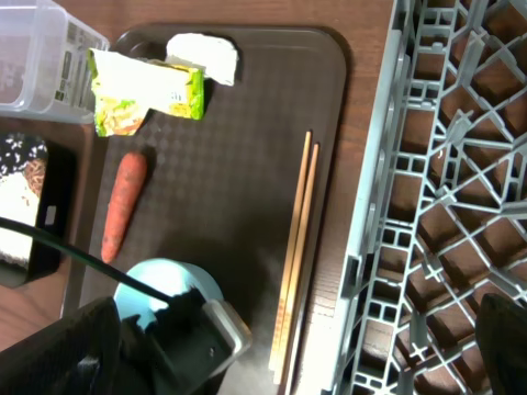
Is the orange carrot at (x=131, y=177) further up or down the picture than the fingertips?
Up
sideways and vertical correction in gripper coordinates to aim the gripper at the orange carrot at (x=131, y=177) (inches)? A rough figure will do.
8 in to the left, 3 in down
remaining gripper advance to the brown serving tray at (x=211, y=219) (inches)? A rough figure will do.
~11 in
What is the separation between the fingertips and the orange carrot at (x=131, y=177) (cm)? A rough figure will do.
~36 cm
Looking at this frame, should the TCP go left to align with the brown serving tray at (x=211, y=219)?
Yes
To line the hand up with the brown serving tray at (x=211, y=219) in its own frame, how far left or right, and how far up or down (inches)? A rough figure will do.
4 in to the left, 4 in down
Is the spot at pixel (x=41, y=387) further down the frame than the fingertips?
Yes
